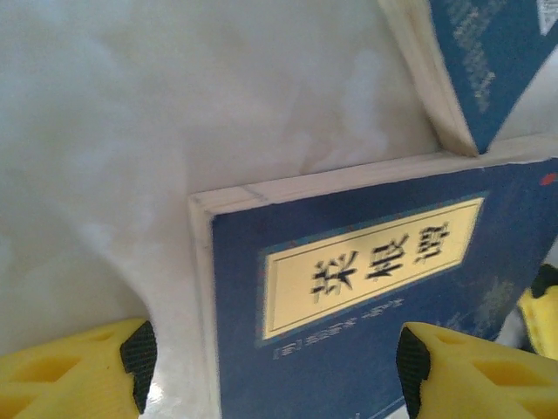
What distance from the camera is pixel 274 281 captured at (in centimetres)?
9.4

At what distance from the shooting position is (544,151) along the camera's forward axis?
0.140 meters

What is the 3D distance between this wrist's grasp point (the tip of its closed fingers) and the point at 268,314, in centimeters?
0.7

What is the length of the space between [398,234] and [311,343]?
0.046 m

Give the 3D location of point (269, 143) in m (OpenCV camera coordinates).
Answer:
(-0.001, -0.019, 0.093)

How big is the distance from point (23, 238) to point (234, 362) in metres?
0.063

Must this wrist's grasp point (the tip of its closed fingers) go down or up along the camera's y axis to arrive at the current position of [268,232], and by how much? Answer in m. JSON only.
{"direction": "up", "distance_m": 0.029}

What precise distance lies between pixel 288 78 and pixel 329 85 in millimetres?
14

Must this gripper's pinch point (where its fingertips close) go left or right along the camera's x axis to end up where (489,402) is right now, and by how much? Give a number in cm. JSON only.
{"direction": "right", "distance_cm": 3.5}

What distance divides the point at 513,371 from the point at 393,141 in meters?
0.075

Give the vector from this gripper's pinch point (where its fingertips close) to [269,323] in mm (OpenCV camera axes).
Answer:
(-2, -2, 6)

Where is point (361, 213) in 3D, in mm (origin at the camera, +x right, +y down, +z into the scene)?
(26, 0, 99)

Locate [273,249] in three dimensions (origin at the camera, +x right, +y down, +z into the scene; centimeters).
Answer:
(0.0, 0.9, 8.9)

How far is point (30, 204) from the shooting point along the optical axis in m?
0.070

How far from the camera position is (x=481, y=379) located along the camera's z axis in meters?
0.062

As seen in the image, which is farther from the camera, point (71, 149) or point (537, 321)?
point (537, 321)

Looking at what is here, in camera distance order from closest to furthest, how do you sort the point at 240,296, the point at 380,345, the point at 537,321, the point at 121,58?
the point at 121,58 < the point at 240,296 < the point at 380,345 < the point at 537,321

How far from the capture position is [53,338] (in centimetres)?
8.1

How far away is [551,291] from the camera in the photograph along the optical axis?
7.65 inches

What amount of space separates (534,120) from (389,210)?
11.5 centimetres

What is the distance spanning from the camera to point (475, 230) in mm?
136

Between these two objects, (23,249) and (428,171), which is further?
(428,171)

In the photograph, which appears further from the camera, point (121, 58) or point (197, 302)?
point (197, 302)

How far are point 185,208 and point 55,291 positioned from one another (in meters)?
0.035

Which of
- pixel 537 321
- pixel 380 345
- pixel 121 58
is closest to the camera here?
pixel 121 58

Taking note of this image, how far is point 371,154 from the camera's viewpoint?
115 mm

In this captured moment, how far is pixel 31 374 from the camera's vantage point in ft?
0.225
